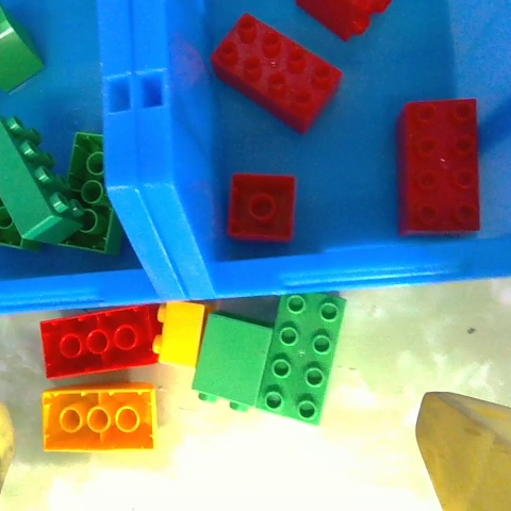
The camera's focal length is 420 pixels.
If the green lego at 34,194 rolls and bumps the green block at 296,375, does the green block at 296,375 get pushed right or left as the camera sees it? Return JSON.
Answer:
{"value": "right"}
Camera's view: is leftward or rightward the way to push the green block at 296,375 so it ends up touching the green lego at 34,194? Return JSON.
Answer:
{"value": "leftward"}
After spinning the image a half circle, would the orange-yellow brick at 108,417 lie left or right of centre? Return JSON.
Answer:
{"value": "right"}
